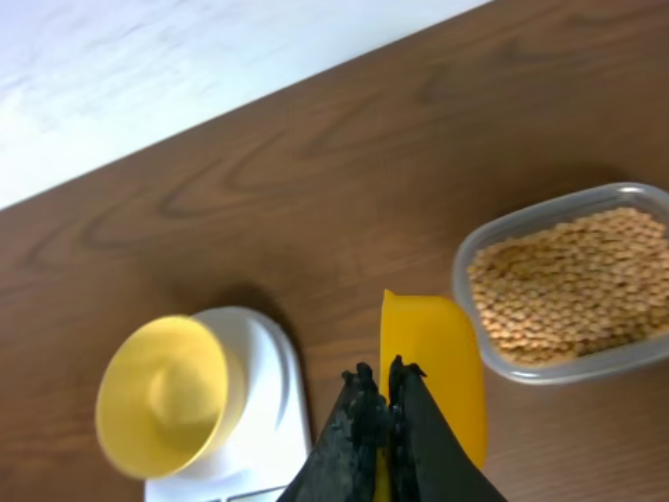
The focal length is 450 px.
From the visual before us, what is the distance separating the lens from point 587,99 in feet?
1.35

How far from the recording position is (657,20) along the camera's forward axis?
1.370 feet

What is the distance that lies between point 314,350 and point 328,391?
3.8 centimetres

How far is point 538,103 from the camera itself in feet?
1.40

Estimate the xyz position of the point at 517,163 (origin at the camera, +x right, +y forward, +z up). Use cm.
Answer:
(17.2, 41.0, 8.2)

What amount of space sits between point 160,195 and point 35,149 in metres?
0.16

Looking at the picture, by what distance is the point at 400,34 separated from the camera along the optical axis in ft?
1.70

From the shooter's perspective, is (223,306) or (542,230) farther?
(223,306)

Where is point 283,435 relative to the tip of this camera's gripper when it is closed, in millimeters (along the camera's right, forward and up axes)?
(-48, 276, -115)

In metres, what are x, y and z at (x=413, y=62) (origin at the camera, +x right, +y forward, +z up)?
(0.089, 0.501, 0.212)

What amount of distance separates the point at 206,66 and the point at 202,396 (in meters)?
0.35

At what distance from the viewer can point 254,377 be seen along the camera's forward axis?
379mm

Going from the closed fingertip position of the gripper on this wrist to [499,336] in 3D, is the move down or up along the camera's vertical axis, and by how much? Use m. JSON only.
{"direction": "down", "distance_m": 0.025}

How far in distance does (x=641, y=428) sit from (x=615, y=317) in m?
0.09

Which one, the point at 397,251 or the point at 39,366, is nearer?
the point at 397,251

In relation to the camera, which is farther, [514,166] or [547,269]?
[514,166]

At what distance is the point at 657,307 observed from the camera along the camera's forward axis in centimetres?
28.0

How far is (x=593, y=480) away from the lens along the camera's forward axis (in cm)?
30.2

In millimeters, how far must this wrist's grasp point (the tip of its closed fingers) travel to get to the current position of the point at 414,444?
31

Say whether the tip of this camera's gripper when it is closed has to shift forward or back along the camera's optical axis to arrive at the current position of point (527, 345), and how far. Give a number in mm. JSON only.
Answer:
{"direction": "forward", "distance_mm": 205}

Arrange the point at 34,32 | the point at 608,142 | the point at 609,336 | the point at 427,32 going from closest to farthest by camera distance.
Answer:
the point at 609,336, the point at 608,142, the point at 34,32, the point at 427,32

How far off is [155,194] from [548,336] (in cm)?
46.3

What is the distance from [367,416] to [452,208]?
358 mm

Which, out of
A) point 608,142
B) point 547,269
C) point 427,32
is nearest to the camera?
point 547,269

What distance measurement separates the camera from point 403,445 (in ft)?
0.23

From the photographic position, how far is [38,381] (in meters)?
0.52

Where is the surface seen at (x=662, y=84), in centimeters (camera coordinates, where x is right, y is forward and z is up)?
(30.2, 38.9, 15.4)
